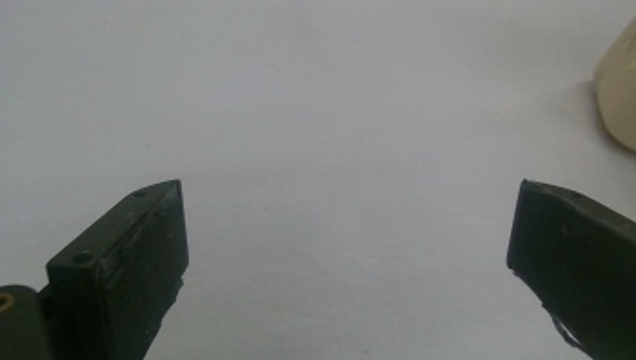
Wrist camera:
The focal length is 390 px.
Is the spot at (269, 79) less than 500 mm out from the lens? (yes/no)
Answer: yes
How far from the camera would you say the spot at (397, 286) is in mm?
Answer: About 154 mm.
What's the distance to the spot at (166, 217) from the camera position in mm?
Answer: That's 85 mm.
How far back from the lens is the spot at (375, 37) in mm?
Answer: Close to 268 mm.
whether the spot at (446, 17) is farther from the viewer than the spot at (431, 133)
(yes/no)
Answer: yes
